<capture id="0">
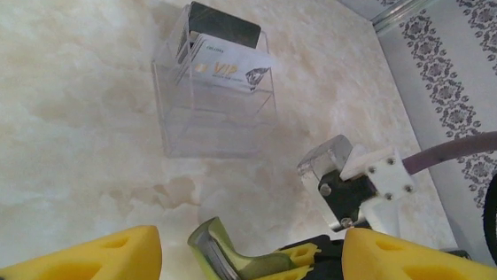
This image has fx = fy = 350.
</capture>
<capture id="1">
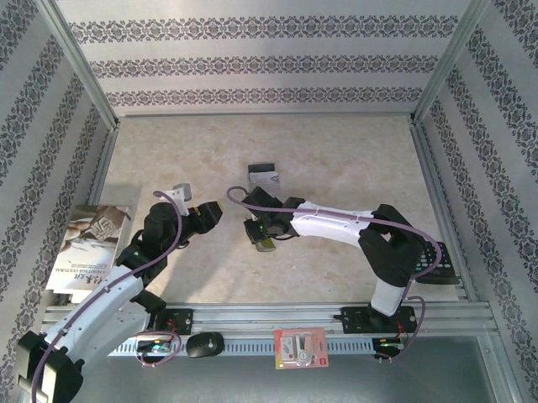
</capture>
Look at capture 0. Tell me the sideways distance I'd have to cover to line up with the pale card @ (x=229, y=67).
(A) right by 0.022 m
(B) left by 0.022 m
(B) left by 0.022 m

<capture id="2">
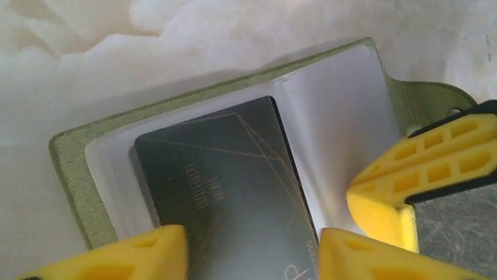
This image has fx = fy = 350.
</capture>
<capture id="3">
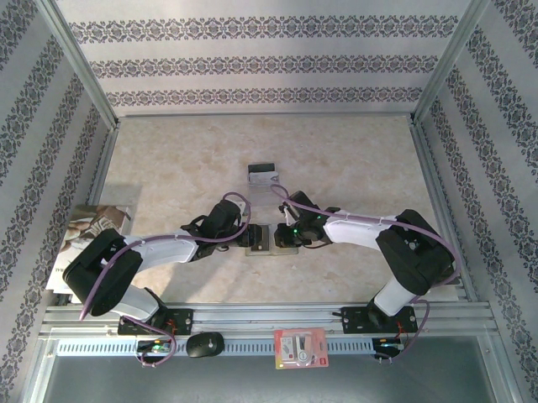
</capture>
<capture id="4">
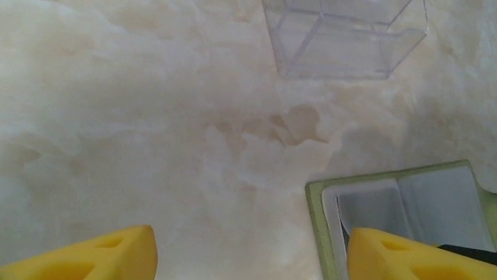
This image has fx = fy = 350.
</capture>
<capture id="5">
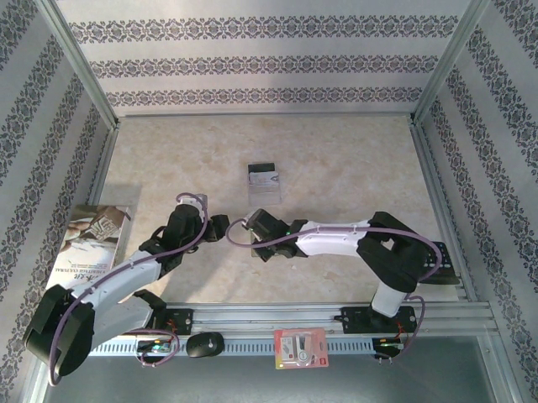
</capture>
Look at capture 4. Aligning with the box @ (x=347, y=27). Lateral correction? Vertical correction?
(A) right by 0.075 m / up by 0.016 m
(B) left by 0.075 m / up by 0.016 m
(A) right by 0.075 m / up by 0.016 m

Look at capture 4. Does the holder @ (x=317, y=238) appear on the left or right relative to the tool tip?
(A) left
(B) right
(B) right

